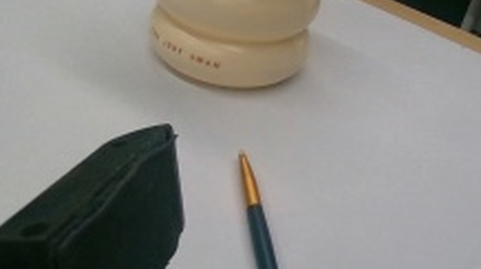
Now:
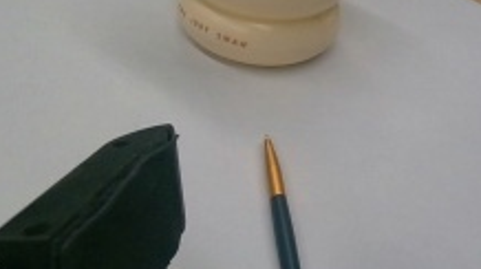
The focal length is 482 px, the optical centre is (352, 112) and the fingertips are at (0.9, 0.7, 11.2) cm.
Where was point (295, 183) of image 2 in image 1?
[270, 195]
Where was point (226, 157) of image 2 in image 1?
[200, 171]
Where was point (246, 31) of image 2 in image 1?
[219, 53]
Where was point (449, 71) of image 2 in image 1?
[415, 94]
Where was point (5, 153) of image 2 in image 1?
out of view
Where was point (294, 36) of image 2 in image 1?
[266, 58]
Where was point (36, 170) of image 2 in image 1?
[6, 184]
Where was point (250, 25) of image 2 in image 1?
[223, 47]
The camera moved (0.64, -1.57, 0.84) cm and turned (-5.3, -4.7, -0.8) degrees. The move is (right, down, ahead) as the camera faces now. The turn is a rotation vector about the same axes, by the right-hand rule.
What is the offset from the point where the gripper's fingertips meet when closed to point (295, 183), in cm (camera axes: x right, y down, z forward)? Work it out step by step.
Same point in image 1: (270, 195)
Lens distortion: small
With the camera's turn undone = (270, 195) rotated by (5.3, 4.7, 0.8) degrees = (310, 148)
Shift in y = 148 - 183 = -35 px
Pixels from centre = 148 - 112 = 36 px
Depth = (focal length * move down - pixels from centre * move ahead) / shift = (482 * (-1.57) - 36 * 0.84) / (-35) = (-756.74 - 30.24) / (-35) = -786.98 / (-35) = 22.5 cm
Right of the camera = (x - centre x) * depth / focal length = (295 - 352) * 22.5 / 482 = -2.7 cm
Down from the camera = (y - centre y) * depth / focal length = (183 - 112) * 22.5 / 482 = 3.3 cm
Offset = (right, down, depth) - fingertips = (-2.7, 3.3, 22.5) - (0.9, 0.7, 11.2) = (-3.6, 2.6, 11.3) cm
Would closing now pinch that exact spot? no
